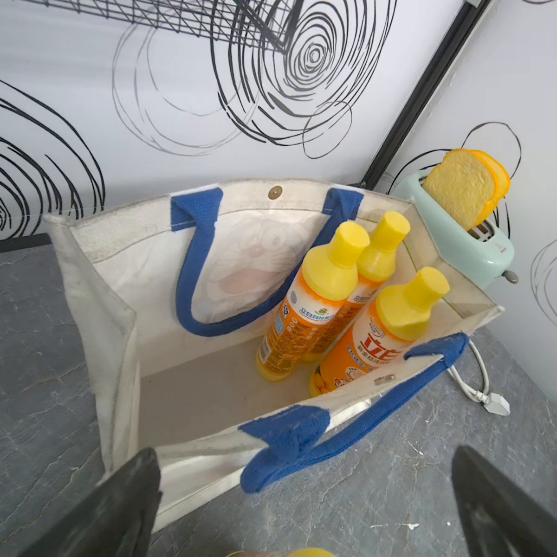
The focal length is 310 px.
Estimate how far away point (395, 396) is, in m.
0.213
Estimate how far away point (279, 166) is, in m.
0.619
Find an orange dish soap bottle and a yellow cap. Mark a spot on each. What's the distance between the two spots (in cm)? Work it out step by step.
Orange dish soap bottle: at (324, 283), depth ≈ 27.1 cm
Yellow cap: at (426, 288), depth ≈ 25.6 cm
Offset in the image plane ≈ 8.3 cm
Depth offset = 27.1 − 25.6 = 1.5 cm
Total distance = √(offset in the image plane² + depth offset²) = √(8.3² + 1.5²) = 8.4 cm
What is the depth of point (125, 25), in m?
0.334
